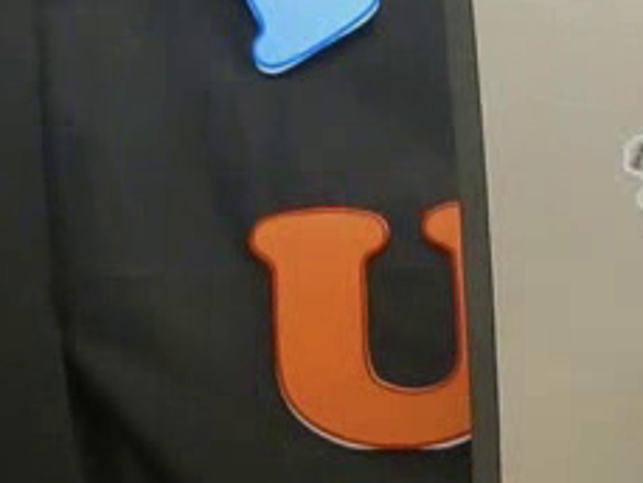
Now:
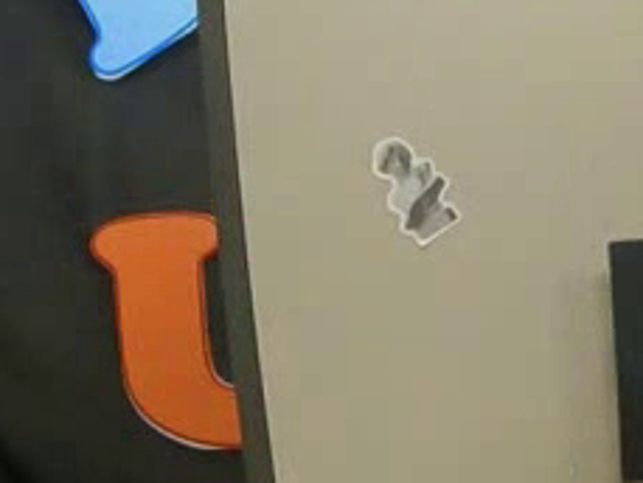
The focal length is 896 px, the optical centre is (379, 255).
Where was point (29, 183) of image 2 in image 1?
[183, 174]
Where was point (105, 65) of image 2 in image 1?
[268, 58]
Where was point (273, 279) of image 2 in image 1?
[513, 272]
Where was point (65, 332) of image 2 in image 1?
[217, 327]
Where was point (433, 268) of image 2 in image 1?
out of view
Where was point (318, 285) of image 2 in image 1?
[564, 281]
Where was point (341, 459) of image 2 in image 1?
[572, 458]
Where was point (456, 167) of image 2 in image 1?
out of view
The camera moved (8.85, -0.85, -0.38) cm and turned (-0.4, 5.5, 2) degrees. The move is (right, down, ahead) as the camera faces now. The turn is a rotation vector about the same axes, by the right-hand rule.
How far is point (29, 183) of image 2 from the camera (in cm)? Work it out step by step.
In image 1: (183, 174)
Lens distortion: too large to triangulate
Depth by eye ≈ 97.4 cm
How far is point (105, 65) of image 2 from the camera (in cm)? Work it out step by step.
In image 1: (268, 58)
Lens distortion: too large to triangulate
Depth by eye ≈ 96.0 cm
